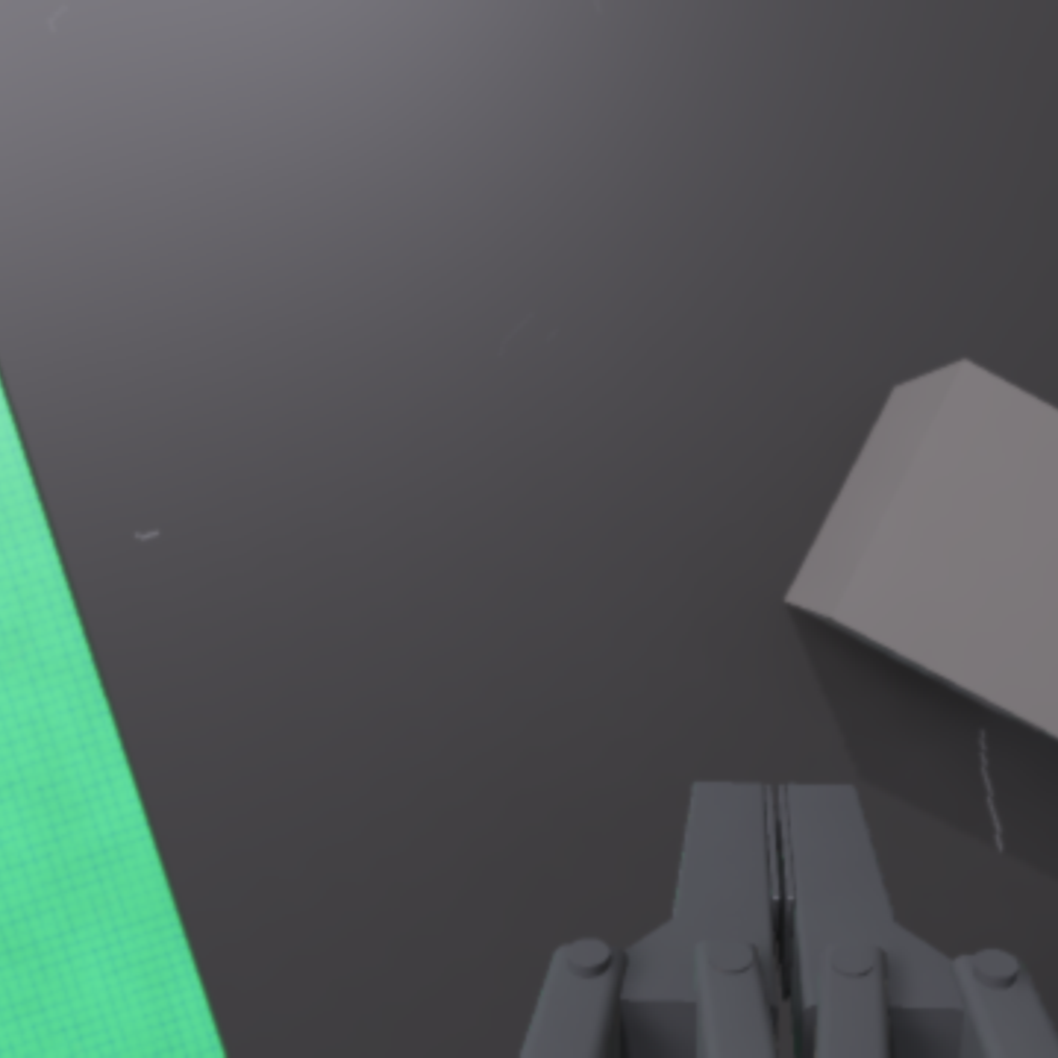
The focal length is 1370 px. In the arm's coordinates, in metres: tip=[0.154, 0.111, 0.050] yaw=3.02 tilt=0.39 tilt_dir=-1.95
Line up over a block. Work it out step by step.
Block: at (1000, 548)
Where the gripper would land: (699, 722)
Gap right in the picture ≈ 0.047 m
Gap up in the picture ≈ 0.038 m
Picture right, in the arm's axes = (cos(yaw), sin(yaw)) = (cos(3.02), sin(3.02)) = (-0.993, 0.121)
Picture up, in the arm's axes = (-sin(yaw), cos(yaw)) = (-0.121, -0.993)
Move = gap right · picture right + gap up · picture up = 0.047 · (-0.993, 0.121) + 0.038 · (-0.121, -0.993) = (-0.051, -0.032) m
Goal = tip + move = (0.154, 0.111) + (-0.051, -0.032) = (0.103, 0.079) m
Distance to move = √((-0.051)² + (-0.032)²) = 0.060 m
Lined up already (within 0.02 m)? 0.060 ≥ 0.02, so no
